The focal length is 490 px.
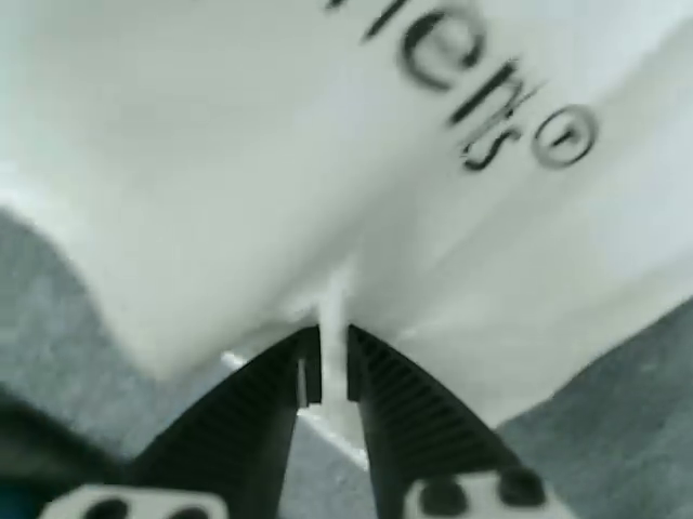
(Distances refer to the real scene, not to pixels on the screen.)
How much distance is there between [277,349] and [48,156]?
0.206 ft

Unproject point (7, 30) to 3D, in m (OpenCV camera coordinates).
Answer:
(-0.057, -0.039, 0.082)

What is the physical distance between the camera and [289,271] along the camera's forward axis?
0.378 feet

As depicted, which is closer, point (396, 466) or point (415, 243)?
point (396, 466)

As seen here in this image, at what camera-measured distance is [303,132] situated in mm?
99

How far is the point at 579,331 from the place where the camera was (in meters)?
0.14

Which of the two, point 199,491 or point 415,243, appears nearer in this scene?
point 199,491

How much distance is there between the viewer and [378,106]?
0.10 m

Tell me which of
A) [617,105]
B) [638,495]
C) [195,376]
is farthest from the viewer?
[638,495]

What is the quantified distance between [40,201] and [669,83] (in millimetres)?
130

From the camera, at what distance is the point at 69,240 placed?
0.10 metres

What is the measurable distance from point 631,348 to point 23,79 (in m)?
0.16

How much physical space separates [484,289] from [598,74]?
0.176 ft

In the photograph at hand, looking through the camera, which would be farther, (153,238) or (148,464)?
(153,238)

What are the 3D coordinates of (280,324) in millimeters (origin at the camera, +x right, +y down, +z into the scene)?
(-16, 16, 122)

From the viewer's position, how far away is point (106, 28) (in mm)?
84

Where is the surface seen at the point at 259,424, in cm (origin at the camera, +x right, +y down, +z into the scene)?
(-1.6, 3.2, 9.5)

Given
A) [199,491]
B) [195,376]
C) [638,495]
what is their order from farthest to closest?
1. [638,495]
2. [195,376]
3. [199,491]

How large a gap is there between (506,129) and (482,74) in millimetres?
13

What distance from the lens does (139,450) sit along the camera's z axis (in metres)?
0.14

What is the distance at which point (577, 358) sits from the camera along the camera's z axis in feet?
0.46

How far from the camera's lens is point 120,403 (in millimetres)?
128
